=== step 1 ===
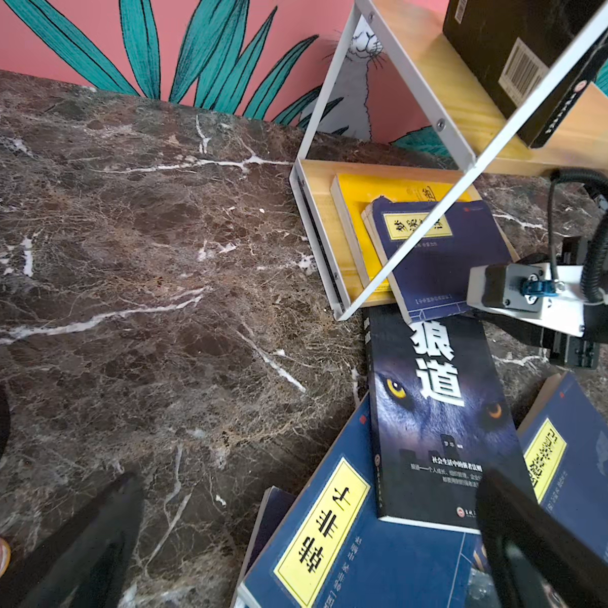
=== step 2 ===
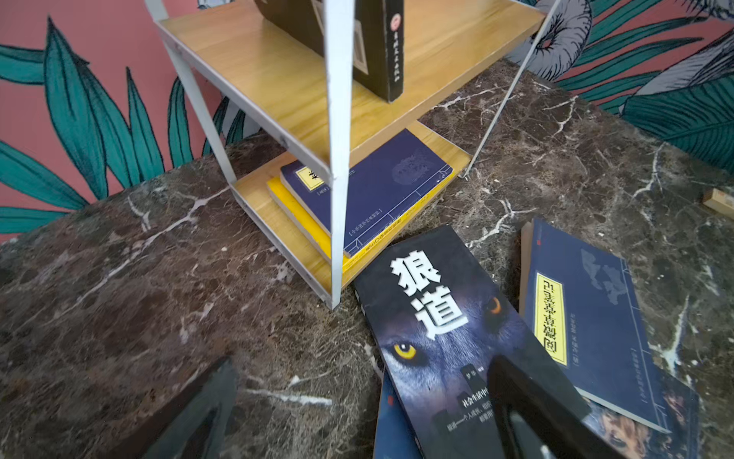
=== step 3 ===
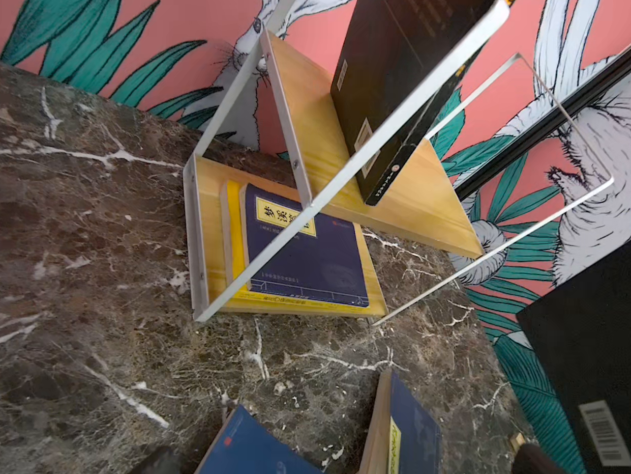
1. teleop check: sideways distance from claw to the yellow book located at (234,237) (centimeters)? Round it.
12 cm left
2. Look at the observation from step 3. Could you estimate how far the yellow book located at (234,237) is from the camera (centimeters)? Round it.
39 cm
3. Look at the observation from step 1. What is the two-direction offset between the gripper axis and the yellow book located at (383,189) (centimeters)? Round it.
10 cm right, then 1 cm up
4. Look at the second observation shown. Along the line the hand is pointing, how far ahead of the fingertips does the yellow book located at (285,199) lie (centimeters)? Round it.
23 cm
